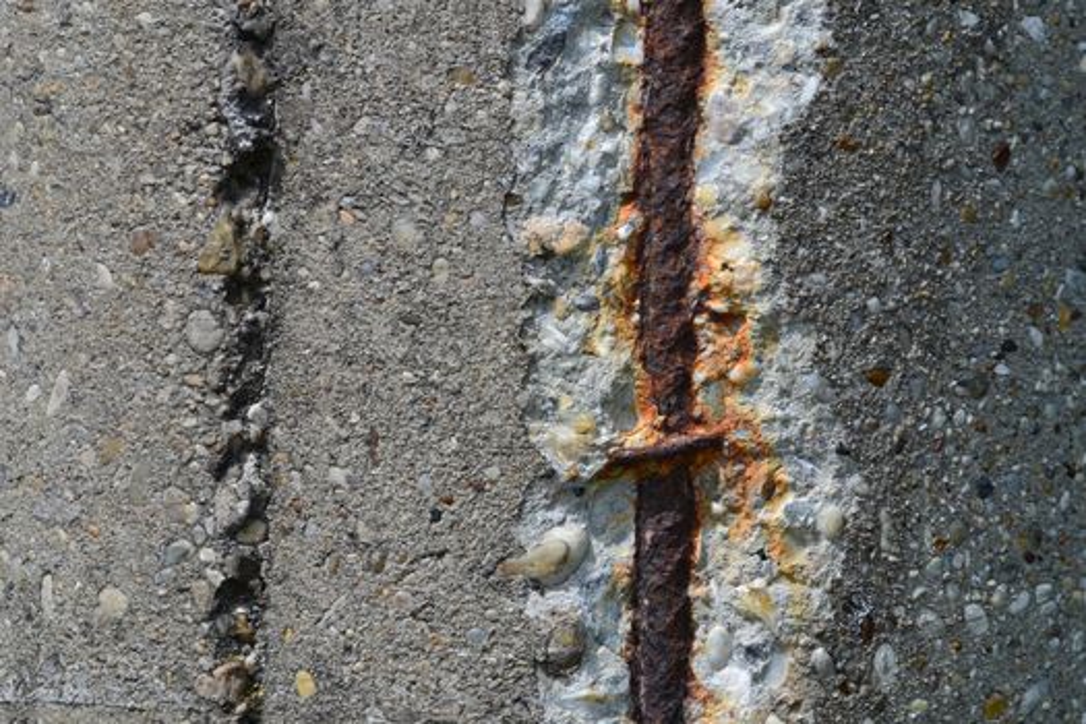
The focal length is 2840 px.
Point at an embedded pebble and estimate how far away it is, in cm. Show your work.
Pixel: (551, 557)
Edge pixels: (501, 574), (586, 538)
Apparent size = √((586 − 501)² + (574 − 538)²) = 92 px
Real size ≈ 2.1 cm
Depth = focal length × real size ÷ apparent size = 2840 × 2.1 ÷ 92 = 64.8 cm
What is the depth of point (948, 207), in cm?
65.7
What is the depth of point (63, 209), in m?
0.709
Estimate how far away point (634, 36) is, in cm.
64.8
